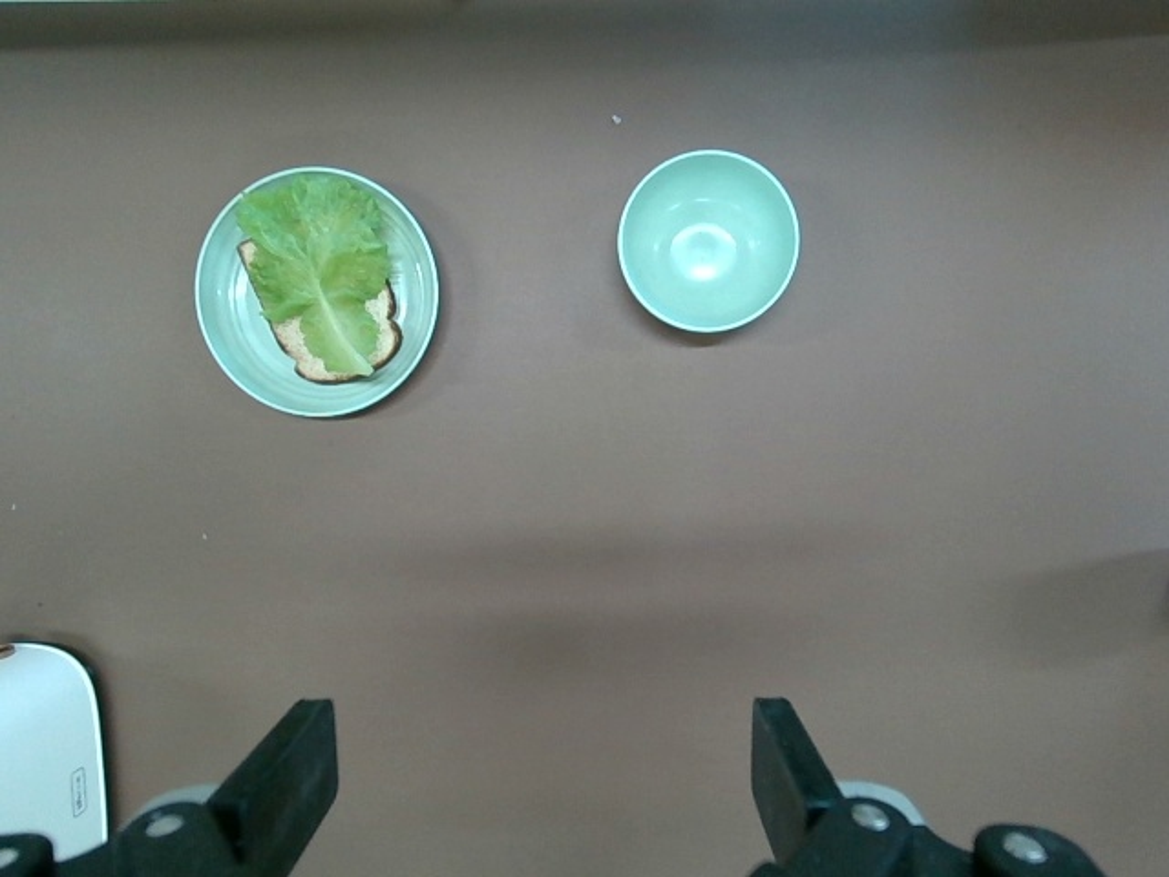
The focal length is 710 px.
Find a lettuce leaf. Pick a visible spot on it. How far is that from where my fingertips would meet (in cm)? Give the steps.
Where the fingertips would meet: pixel (545, 714), depth ~ 16.4 cm
Lettuce leaf: pixel (318, 265), depth ~ 55.5 cm
Ahead = object depth - fingertip depth = 55.5 - 16.4 = 39.1 cm
Right of the fingertips ~ -20.3 cm
Down from the fingertips ~ -20.4 cm
Total distance = sqrt(ahead**2 + right**2 + down**2) = sqrt(39.1**2 + (-20.3)**2 + (-20.4)**2) = 48.5 cm
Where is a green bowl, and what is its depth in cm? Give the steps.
Location: (707, 232)
Edges: (618, 241), (799, 241)
Apparent span = 799 - 618 = 181 px
True span ~ 13.7 cm
Distance = focal length * true span / apparent span = 710 * 13.7 / 181 = 53.7 cm
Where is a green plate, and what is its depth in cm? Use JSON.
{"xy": [242, 342], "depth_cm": 58.2}
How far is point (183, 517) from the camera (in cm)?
60.8
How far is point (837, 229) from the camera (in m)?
0.574
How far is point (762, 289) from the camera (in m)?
0.549
